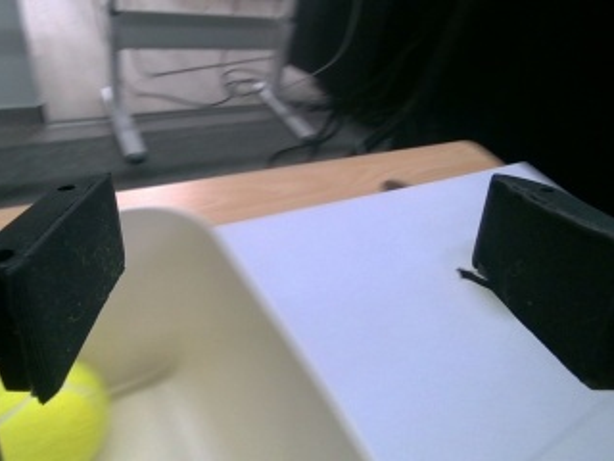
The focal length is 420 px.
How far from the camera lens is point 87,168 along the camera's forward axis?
142.0 centimetres

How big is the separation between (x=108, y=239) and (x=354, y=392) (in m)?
0.28

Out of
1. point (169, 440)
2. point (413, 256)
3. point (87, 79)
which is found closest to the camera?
point (169, 440)

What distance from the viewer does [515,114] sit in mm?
1407

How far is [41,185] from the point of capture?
129.8cm

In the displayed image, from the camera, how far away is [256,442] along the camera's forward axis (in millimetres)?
224

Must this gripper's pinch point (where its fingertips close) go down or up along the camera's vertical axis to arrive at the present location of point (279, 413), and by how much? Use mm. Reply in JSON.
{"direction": "down", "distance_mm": 91}

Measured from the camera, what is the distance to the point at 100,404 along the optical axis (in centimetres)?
22.6

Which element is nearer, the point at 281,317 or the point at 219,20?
the point at 281,317

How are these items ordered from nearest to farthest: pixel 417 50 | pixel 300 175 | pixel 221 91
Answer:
pixel 300 175
pixel 417 50
pixel 221 91

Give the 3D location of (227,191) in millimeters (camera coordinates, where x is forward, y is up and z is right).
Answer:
(495, 47, -96)

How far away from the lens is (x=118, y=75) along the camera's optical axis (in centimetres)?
159.0

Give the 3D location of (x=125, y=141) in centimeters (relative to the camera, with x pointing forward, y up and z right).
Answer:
(151.9, 33.7, -68.5)

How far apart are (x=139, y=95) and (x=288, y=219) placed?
1.73m

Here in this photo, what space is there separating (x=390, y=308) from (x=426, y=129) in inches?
56.14

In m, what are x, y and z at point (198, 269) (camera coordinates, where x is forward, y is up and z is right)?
(0.221, -0.021, -0.059)

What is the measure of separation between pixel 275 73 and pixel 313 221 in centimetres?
175.3

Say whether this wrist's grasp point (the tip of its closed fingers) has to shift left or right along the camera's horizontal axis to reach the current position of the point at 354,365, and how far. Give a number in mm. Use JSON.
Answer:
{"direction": "right", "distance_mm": 42}

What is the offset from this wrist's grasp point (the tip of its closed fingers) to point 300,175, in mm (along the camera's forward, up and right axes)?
(451, 68, -6)

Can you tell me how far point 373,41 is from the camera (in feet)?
5.94

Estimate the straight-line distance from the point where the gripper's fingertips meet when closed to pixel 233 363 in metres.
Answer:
0.14

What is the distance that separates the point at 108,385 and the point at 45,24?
262.9 centimetres

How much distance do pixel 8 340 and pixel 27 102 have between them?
5.695 ft

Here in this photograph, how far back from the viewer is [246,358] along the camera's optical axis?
20.7cm

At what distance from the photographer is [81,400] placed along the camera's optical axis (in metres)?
0.22

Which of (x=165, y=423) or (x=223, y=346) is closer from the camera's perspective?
(x=223, y=346)

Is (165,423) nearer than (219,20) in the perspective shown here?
Yes
